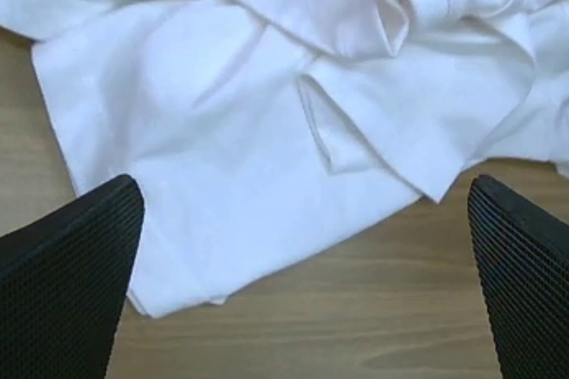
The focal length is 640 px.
Q: left or right for the white cloth at pixel (x=285, y=36)
A: left
Q: Please estimate how far the white cloth at pixel (x=285, y=36) lies ahead of the gripper tips along its pointing axis. Measure in centimetres. Just the number.
A: 15.2
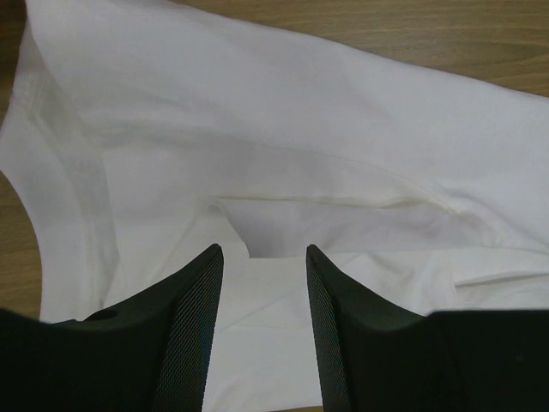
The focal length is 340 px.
Q: left or right for the white cloth at pixel (x=170, y=129)
A: left
Q: Please estimate how far the white cloth at pixel (x=170, y=129) lies ahead of the gripper tips along its pointing axis. Measure in centimetres. Just the number.
A: 7.0
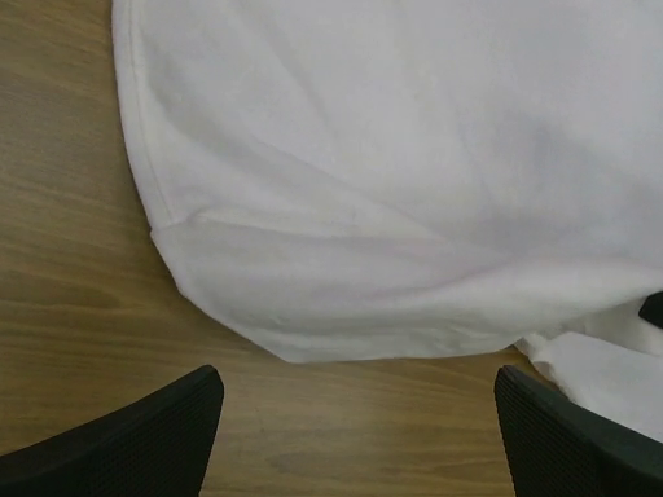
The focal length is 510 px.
Q: Please estimate how far the white cloth at pixel (x=377, y=177) lies ahead of the gripper tips along its pointing axis. Measure in centimetres. Just the number.
A: 15.3
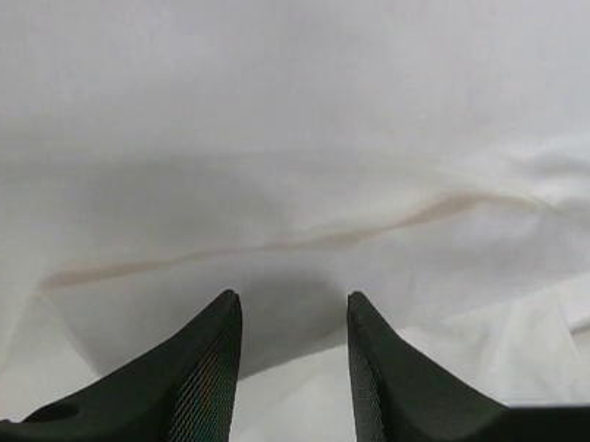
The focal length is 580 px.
Q: Please estimate how far the white cloth at pixel (x=126, y=106) lies ahead of the gripper tips along its pointing axis. Measure in centimetres. Just the number.
A: 4.3
